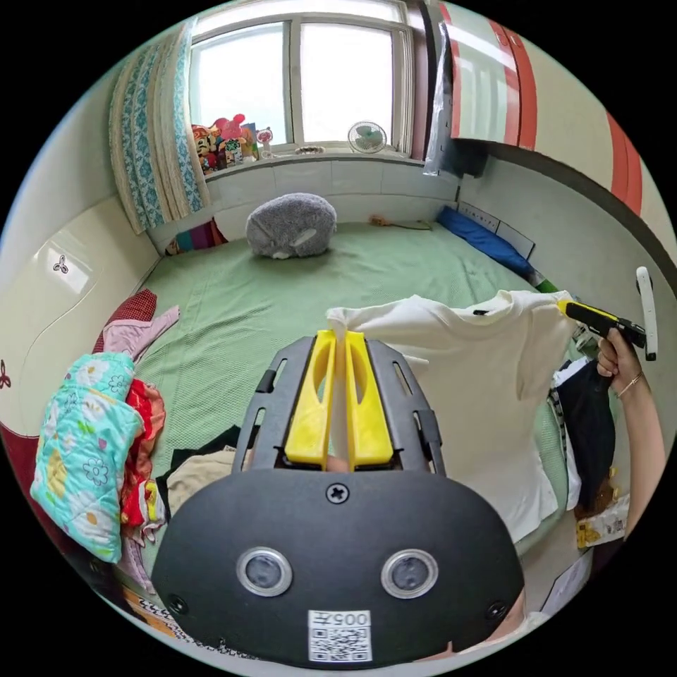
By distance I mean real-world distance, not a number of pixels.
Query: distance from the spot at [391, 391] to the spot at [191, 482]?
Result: They're about 37.2 centimetres apart.
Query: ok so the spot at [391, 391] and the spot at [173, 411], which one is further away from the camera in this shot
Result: It would be the spot at [173, 411].
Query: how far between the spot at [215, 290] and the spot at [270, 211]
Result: It's about 39.7 centimetres.
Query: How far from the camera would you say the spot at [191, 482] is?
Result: Roughly 22.4 centimetres.
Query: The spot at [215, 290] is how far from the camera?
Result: 71.3 centimetres.
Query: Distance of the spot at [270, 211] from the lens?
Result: Its depth is about 67.9 centimetres.
